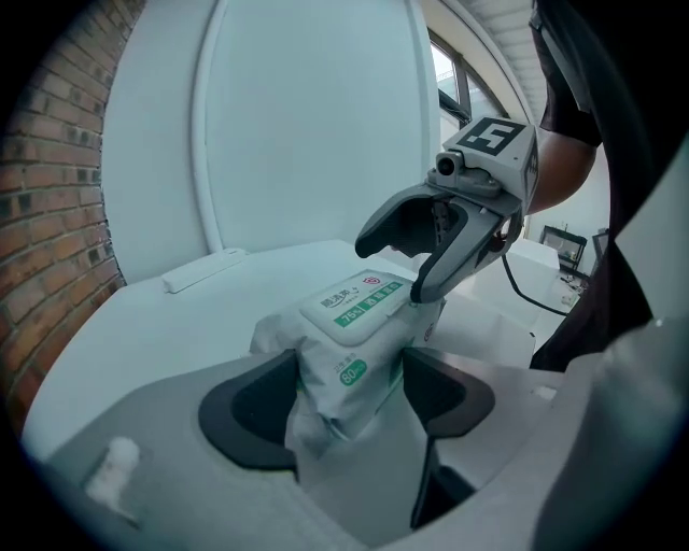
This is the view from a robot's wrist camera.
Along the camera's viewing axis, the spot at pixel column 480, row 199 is 4.2 in out.
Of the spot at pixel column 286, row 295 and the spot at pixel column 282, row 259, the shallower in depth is the spot at pixel column 286, row 295.
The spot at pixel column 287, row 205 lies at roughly 19.4 in from the camera.
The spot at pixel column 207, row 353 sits 5.7 in from the camera.
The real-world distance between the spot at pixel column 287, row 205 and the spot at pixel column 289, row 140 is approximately 8.2 in.
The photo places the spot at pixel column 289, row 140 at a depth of 16.2 in.
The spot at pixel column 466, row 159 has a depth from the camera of 4.3 in.
